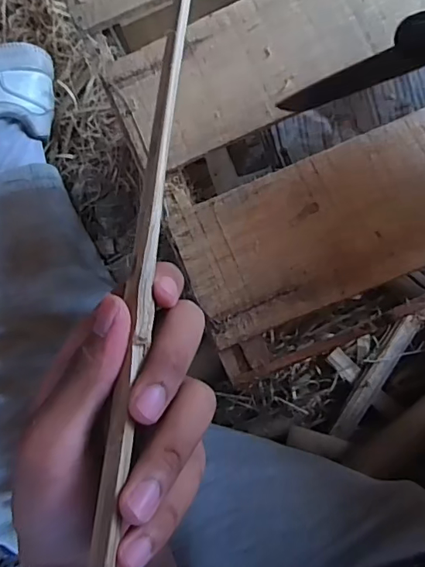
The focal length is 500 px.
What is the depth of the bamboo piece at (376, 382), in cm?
62.9
